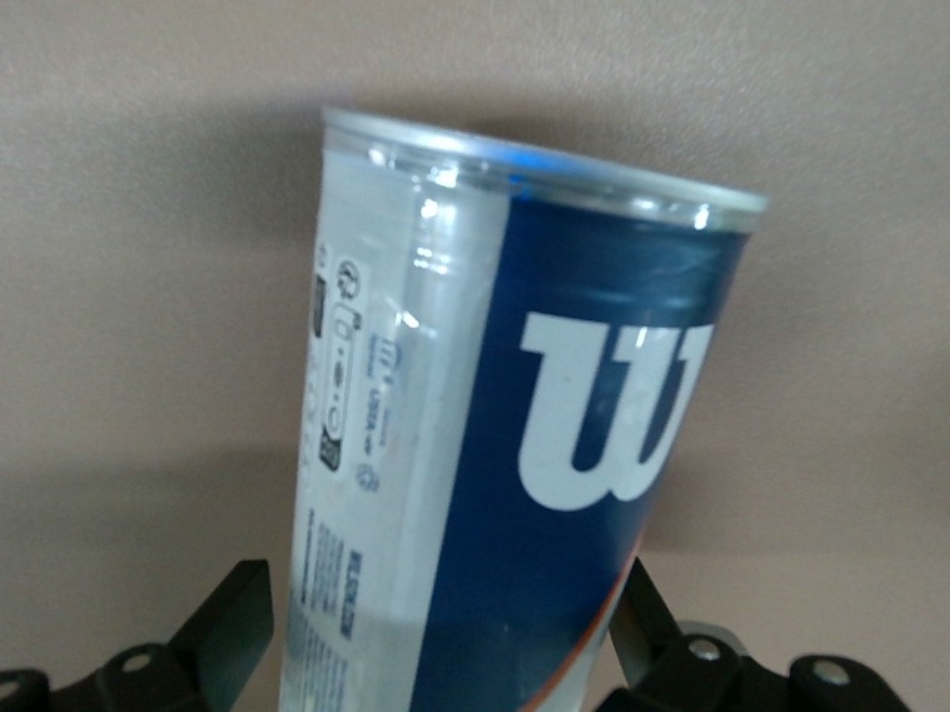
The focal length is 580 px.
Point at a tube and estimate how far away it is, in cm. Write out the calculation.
Pixel: (440, 625)
Edge pixels: (303, 410), (674, 438)
Apparent size = √((674 − 303)² + (438 − 410)²) = 372 px
Physical size ≈ 7.0 cm
Depth = focal length × physical size ÷ apparent size = 580 × 7.0 ÷ 372 = 10.9 cm
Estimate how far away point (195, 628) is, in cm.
11.6
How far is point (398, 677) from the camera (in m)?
0.11
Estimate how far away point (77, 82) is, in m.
0.13
